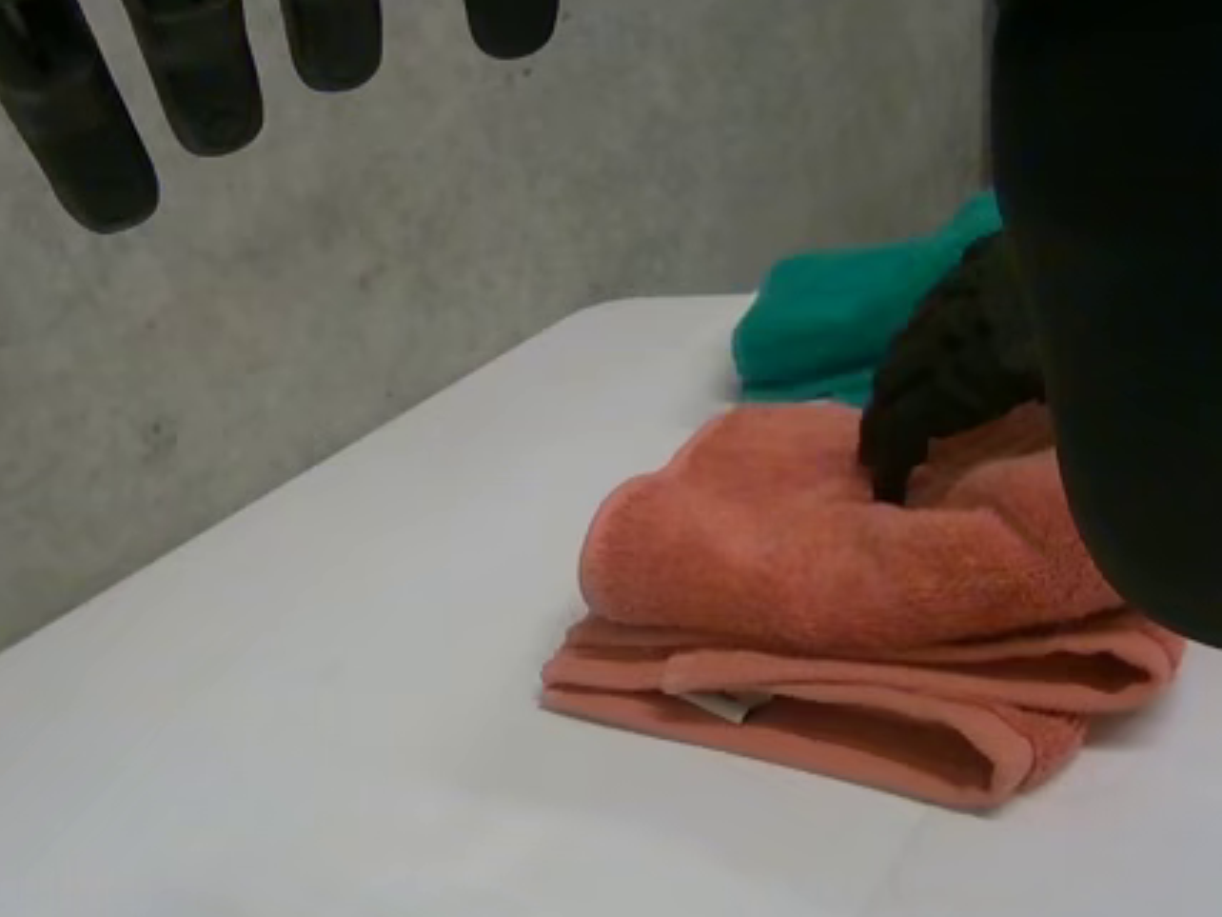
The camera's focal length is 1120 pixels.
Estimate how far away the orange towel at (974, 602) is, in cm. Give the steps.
Physical size ~ 20.3 cm
Opposite edges: (601, 513), (1179, 651)
Apparent size = sqrt((1179 - 601)**2 + (651 - 513)**2) = 594 px
Depth = focal length * physical size / apparent size = 1120 * 20.3 / 594 = 38.3 cm
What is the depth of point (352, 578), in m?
0.619
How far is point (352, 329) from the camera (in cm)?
84.3
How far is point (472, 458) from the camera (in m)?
0.744
